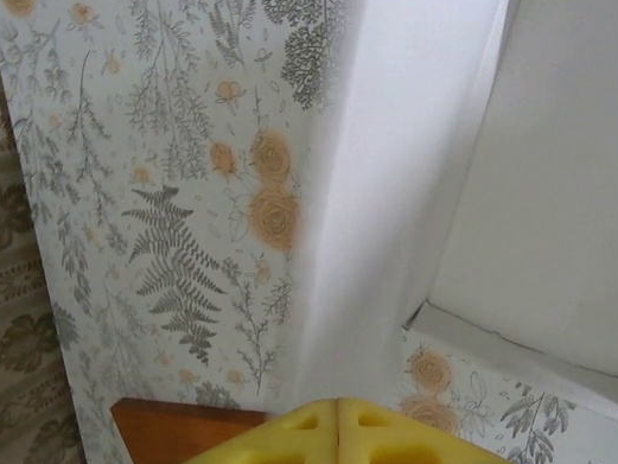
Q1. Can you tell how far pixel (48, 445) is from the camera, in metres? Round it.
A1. about 0.54 m

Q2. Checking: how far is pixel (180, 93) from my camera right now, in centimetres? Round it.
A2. about 32 cm

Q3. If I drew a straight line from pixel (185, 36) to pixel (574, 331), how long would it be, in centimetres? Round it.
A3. about 30 cm

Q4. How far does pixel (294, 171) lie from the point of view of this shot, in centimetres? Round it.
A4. about 30 cm

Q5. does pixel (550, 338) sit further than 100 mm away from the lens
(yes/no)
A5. yes

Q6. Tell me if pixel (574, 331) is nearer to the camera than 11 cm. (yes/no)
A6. no

